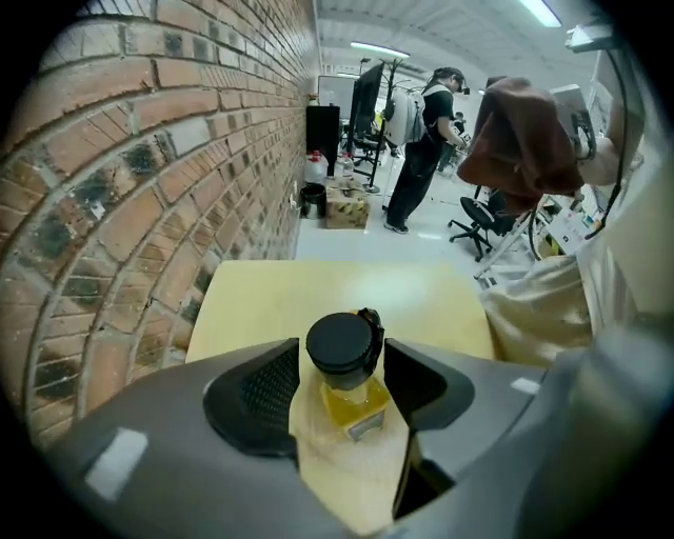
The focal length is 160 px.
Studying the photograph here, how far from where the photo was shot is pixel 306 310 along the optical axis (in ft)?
0.90

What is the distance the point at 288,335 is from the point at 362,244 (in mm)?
1296

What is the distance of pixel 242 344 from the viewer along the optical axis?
0.22 metres

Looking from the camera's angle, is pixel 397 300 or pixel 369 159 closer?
pixel 397 300

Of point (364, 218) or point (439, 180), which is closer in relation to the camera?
point (364, 218)

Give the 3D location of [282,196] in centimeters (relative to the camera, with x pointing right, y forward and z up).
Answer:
(-34.2, 88.9, 41.1)

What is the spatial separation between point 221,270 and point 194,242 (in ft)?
0.29

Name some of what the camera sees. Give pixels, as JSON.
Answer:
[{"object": "bottle", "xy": [357, 403]}]

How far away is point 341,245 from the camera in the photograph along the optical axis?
56.31 inches

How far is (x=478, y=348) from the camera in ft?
0.77

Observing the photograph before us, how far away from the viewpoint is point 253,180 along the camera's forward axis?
48.3 centimetres

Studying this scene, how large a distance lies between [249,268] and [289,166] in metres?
0.99

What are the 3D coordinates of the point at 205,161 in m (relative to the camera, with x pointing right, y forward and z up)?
(-0.278, 0.238, 0.214)

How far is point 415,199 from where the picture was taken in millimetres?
1389

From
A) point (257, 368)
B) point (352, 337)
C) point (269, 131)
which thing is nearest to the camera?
point (257, 368)

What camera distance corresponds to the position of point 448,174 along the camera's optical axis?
3447 mm

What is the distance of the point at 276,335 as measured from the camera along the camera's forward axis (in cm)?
24.0

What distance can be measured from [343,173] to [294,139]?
109.2 centimetres
